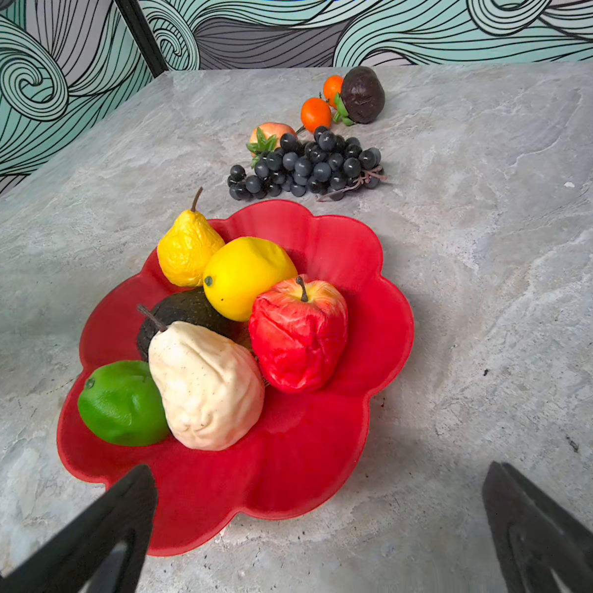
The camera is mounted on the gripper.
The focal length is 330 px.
Question: Pushing the yellow pear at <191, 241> rightward: does that bring it nearer the image centre?
Answer: yes

Question: A vertical partition drawn in the image halfway between the green lime and the reddish fruit at <300, 312> splits the picture in two. Which part holds the green lime: right or left?
Answer: left

Question: With image rows numbered from the top starting at zero, is the row number of the green lime larger than that of the yellow pear?
Answer: yes

Question: Supposing the image were spun a quarter turn four times, would the reddish fruit at <300, 312> lie to the left or right of the green lime?
Answer: right

Question: If this photo were flipped upside down, would the yellow pear appear below the green lime?
Answer: yes

